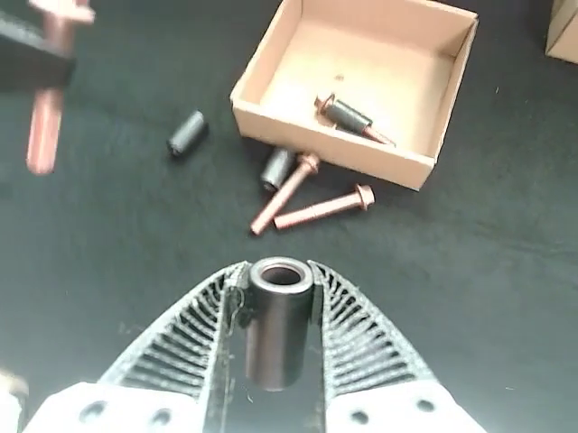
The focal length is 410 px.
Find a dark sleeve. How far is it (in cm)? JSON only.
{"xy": [278, 326], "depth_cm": 11.8}
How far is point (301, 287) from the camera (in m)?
0.12
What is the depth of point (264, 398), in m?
0.27
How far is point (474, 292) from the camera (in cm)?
29.9
